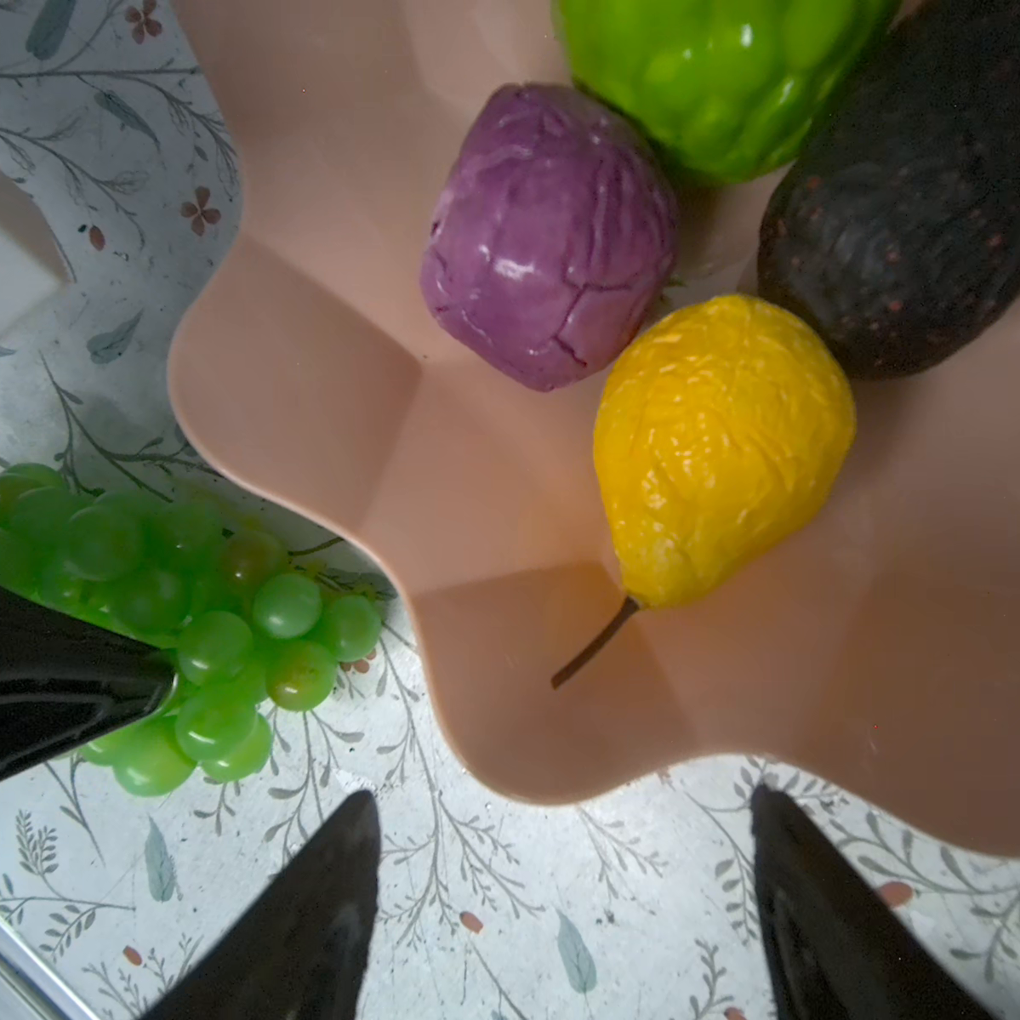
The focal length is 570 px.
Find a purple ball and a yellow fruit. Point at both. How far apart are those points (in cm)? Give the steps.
Purple ball: at (545, 267), depth ≈ 10.7 cm
Yellow fruit: at (727, 406), depth ≈ 10.4 cm
Difference across the image ≈ 4.1 cm
Depth difference = 10.7 − 10.4 = 0.3 cm
Straight-line distance = √(difference across the image² + depth difference²) = √(4.1² + 0.3²) = 4.1 cm
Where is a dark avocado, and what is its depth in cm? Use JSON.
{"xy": [982, 125], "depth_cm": 9.7}
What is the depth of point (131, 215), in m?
0.197
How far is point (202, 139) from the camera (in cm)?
19.0
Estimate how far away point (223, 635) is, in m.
0.154
